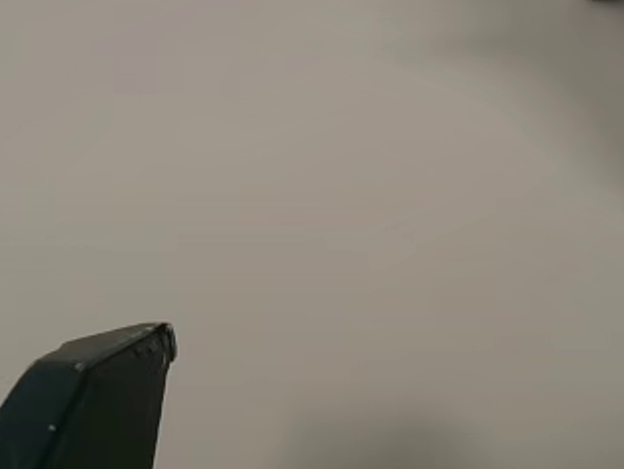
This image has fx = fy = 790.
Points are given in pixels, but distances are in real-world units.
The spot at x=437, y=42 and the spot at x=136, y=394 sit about 157 mm from each other.
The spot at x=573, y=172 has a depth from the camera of 172 mm.
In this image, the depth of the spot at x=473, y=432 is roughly 123 mm.
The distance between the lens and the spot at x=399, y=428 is 124 mm.
